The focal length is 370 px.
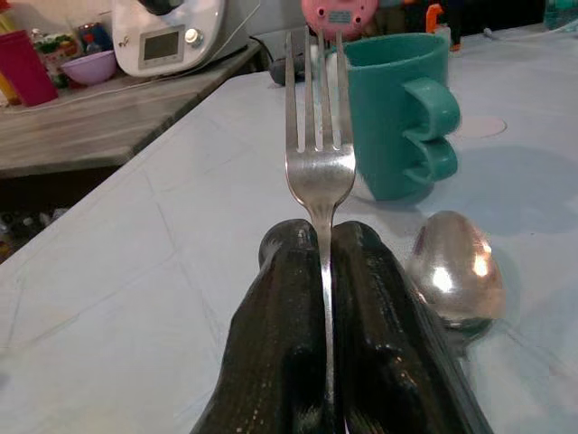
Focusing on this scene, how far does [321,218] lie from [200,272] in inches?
5.65

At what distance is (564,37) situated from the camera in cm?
48.9

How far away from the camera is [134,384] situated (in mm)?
173

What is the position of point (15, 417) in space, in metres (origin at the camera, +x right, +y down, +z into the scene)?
(-0.126, 0.096, 0.171)

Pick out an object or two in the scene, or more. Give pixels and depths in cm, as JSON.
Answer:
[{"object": "spoon", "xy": [452, 268], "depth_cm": 16.1}, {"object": "fork", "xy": [321, 175], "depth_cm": 11.7}]

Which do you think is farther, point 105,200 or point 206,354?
point 105,200

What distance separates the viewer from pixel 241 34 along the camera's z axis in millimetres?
865

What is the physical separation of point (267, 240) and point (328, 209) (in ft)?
0.078

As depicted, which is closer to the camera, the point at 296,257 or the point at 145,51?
the point at 296,257

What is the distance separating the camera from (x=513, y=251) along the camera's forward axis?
0.627 feet

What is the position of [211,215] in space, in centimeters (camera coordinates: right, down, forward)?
(-5.9, 0.4, 28.7)

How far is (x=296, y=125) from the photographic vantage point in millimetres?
137

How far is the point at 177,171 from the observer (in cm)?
38.1

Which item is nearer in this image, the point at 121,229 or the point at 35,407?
the point at 35,407

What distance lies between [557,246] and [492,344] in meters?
0.075

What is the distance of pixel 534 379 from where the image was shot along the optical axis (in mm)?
137

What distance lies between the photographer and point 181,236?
0.888ft

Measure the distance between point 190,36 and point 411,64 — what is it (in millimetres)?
720
